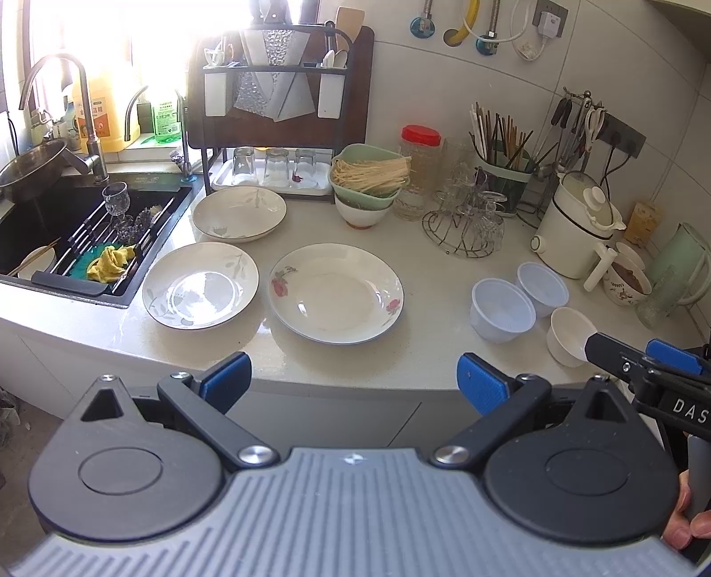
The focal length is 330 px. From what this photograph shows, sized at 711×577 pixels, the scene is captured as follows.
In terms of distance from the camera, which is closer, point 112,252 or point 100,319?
point 100,319

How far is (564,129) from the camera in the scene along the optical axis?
687mm

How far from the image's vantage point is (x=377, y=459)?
0.194ft

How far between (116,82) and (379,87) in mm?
703

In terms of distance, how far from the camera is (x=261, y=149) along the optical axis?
0.700 meters

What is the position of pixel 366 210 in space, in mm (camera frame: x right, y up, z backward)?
(22, 125, -602)

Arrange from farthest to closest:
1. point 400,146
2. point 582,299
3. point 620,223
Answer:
point 400,146 → point 582,299 → point 620,223

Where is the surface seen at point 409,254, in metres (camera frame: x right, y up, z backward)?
(0.105, 0.047, -0.636)

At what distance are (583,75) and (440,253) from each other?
2.182 feet

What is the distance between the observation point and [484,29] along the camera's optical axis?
1.841 feet

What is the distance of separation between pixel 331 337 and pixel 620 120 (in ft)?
3.341

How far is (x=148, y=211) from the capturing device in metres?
0.662

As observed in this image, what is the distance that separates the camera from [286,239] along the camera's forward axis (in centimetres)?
61.7

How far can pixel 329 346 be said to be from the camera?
462mm

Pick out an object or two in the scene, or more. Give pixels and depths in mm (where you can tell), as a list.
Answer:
- green bowl [364,198]: 588 mm
- rose-patterned plate [336,292]: 529 mm
- sink [66,231]
- leaf-patterned plate [200,284]: 498 mm
- white bowl [570,331]: 527 mm
- deeper plate [240,214]: 648 mm

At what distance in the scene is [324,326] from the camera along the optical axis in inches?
18.87

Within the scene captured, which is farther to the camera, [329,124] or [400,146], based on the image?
[400,146]

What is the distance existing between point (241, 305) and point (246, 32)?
1.582 feet
